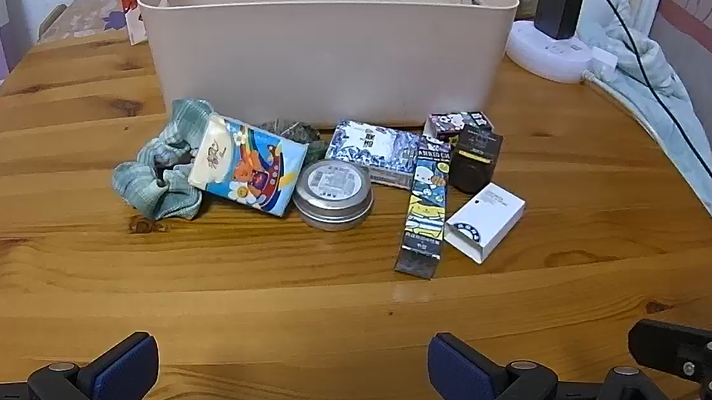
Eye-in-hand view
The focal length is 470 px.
Which of the round metal tin near column 332, row 193 or the beige plastic bin near column 327, row 33 would leave less free room in a box after being packed? -> The beige plastic bin
Tapping the colourful tissue pack near column 245, row 165 on its right edge sends it which way, toward the centre or away from the centre of the image? -> Away from the centre
If we cropped this photo down to only its left half, would the colourful tissue pack near column 245, row 165 still be in it? -> Yes
